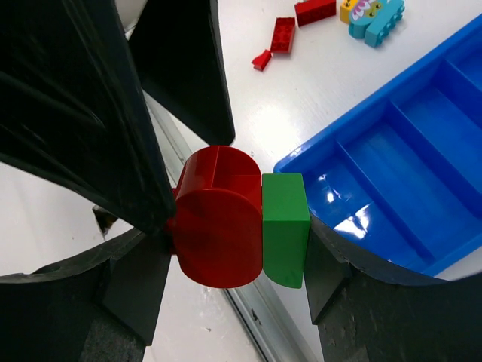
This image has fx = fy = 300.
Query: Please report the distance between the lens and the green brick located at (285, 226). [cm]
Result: Its depth is about 11.7 cm.
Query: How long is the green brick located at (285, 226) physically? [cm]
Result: About 5.2 cm, I think.
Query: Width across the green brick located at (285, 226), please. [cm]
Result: It measures about 1.9 cm.
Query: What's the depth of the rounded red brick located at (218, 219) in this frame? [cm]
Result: Its depth is about 11.4 cm.
